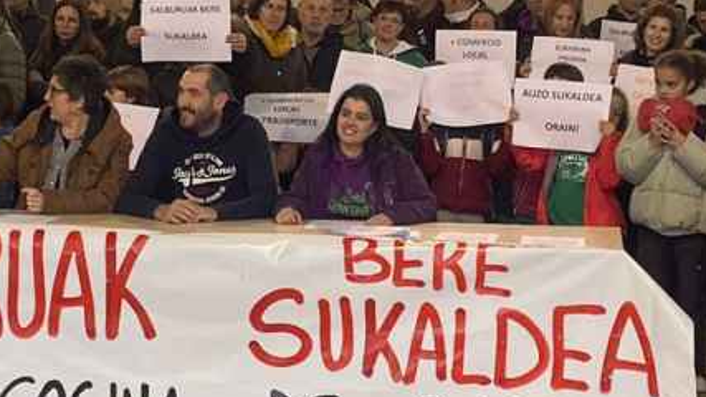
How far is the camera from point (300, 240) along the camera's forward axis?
693cm

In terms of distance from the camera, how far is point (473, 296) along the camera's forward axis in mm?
6745

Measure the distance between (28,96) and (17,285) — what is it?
310 cm

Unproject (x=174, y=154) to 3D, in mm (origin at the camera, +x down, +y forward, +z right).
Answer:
(-209, 7912, -853)

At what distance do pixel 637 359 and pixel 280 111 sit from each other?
342 centimetres

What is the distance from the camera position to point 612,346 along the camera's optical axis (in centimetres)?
665

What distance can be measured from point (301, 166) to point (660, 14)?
2713mm

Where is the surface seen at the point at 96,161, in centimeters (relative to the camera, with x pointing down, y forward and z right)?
(-18, 812, -126)

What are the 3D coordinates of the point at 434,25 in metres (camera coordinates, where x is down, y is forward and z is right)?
(-1.16, 11.13, 0.54)

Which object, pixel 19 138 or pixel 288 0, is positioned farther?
pixel 288 0

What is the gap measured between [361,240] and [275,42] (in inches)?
128

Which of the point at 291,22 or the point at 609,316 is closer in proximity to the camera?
the point at 609,316

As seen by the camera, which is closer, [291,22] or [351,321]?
[351,321]

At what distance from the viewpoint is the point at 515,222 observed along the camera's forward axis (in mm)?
9445

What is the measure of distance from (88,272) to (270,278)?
0.79 metres

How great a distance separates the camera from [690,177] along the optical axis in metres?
8.34

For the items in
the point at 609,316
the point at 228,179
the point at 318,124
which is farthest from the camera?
the point at 318,124

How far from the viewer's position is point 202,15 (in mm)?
9446

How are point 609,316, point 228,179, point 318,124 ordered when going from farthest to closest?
1. point 318,124
2. point 228,179
3. point 609,316

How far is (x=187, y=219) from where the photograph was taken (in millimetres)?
7466

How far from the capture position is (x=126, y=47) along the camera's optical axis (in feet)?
33.0

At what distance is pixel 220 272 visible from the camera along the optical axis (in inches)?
272

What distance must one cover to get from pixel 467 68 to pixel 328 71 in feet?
3.89
